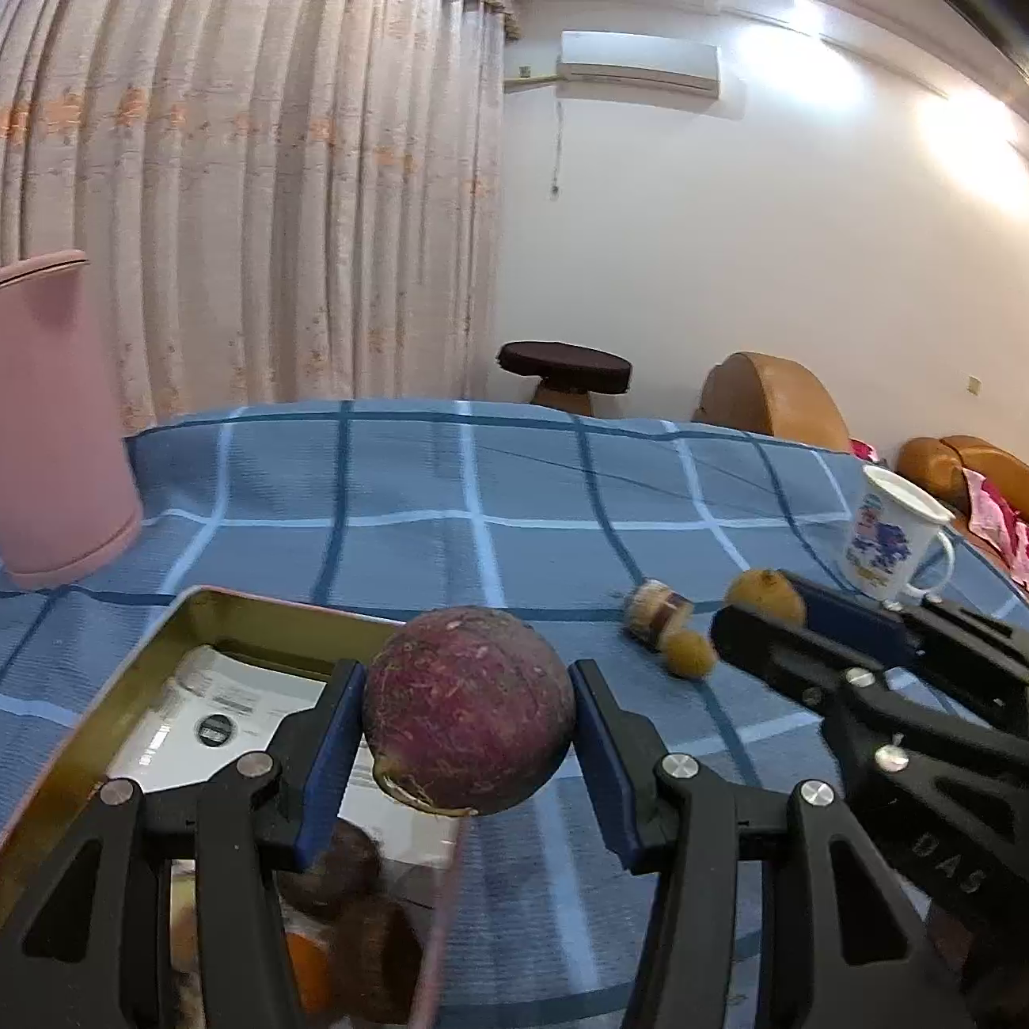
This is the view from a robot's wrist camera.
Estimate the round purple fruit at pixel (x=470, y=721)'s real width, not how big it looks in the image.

Something like 5 cm.

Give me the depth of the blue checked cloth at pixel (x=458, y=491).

About 39 cm from the camera.

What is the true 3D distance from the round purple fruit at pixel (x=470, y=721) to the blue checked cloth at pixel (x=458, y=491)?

Estimated: 31 cm.

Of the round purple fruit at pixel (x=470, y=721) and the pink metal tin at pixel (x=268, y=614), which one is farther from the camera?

That would be the pink metal tin.

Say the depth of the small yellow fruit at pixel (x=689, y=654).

Close to 24 cm.

